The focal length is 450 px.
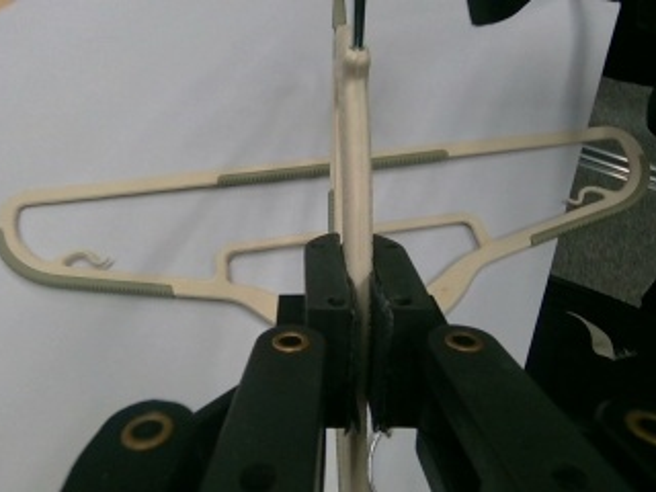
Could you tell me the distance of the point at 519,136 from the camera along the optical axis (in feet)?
1.02

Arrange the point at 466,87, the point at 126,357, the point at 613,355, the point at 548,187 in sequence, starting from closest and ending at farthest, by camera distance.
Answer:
1. the point at 126,357
2. the point at 548,187
3. the point at 466,87
4. the point at 613,355

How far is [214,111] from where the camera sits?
0.32 meters

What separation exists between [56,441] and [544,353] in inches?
12.61

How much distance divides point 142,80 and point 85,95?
44 mm

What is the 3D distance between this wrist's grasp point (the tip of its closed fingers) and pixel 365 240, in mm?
32

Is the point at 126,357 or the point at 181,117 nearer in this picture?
the point at 126,357

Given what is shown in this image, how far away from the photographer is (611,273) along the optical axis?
3.397ft

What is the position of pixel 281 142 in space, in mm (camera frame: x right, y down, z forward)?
(-32, -71, 304)

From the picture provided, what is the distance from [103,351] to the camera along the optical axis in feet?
0.71

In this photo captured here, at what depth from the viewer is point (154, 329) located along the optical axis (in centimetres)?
22.4

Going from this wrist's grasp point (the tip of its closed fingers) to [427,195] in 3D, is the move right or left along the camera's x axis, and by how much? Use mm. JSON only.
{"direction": "right", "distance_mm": 58}

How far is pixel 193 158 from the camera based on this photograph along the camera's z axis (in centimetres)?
29.3

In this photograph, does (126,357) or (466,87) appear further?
(466,87)

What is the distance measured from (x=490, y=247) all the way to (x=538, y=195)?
5.6cm

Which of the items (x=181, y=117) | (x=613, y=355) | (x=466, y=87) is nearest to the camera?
(x=181, y=117)

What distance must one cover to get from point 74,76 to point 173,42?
0.08 meters

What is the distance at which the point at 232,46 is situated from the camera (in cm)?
36.5

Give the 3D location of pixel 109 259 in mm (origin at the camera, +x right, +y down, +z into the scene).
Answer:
(-125, 8, 247)

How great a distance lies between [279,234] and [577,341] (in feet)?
0.85

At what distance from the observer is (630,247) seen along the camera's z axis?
1076 millimetres

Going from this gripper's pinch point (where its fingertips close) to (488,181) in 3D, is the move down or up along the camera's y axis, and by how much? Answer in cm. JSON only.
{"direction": "up", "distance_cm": 4.9}

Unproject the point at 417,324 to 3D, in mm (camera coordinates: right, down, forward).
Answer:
(14, 13, 72)

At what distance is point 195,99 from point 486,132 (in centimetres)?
21.1

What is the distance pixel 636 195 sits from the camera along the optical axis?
0.28 meters

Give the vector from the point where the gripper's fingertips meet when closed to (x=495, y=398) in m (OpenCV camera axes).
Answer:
(0.017, 0.011, -0.058)

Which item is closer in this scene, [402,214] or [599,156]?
[402,214]
